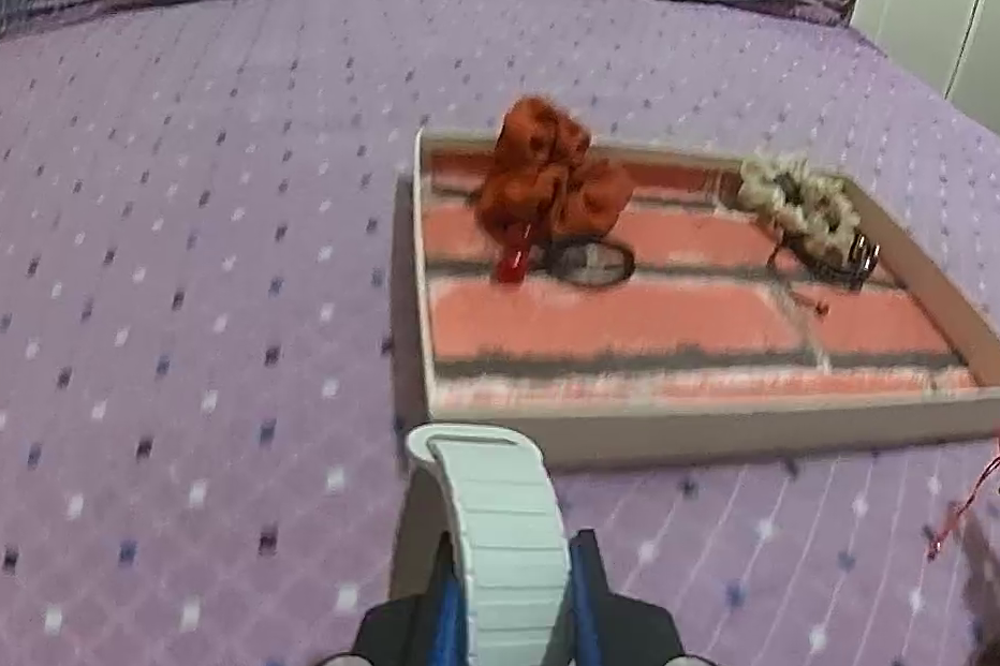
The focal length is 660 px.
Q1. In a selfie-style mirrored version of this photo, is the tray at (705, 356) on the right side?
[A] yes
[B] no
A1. [B] no

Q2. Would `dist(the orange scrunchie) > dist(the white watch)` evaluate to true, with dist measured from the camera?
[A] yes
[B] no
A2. [A] yes

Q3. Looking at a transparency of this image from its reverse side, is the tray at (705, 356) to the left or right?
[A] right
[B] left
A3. [B] left

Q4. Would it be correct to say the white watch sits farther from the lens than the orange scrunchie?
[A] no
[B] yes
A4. [A] no

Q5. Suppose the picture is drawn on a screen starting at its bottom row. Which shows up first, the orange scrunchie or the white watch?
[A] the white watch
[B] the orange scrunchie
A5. [A] the white watch

